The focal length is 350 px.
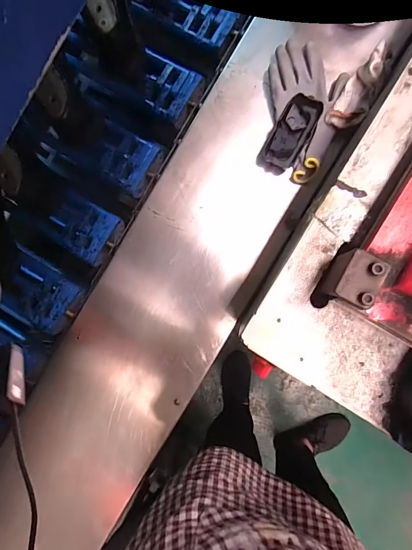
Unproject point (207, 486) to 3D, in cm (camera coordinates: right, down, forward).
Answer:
(0.2, 30.4, 50.1)

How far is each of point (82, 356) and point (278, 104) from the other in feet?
1.670

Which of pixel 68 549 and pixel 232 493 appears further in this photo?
pixel 68 549

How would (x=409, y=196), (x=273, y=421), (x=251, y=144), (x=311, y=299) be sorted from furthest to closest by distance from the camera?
(x=273, y=421), (x=251, y=144), (x=311, y=299), (x=409, y=196)

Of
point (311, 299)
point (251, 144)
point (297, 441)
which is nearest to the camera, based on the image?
point (311, 299)

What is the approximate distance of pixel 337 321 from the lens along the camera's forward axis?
0.385 meters

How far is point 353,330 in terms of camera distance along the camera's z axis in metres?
0.382

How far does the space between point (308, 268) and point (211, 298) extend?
0.204m

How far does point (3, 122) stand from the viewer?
22.4cm

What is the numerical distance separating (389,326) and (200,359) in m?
0.302

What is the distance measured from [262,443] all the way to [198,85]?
111.9cm

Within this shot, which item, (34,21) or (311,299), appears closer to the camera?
(34,21)

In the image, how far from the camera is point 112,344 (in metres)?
0.574

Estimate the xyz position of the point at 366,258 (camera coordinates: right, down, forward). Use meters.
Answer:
(0.151, -0.016, 0.328)

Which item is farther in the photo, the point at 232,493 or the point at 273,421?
the point at 273,421

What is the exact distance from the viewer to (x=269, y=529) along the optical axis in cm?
39.1

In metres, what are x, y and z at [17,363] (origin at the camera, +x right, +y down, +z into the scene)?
(-0.207, 0.097, 0.382)

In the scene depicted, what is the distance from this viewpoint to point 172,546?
38.0cm

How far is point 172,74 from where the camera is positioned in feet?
2.000

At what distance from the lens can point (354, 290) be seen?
327 mm

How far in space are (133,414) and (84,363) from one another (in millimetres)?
116

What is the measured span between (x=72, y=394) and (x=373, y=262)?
497mm

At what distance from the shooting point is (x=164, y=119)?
60.5cm
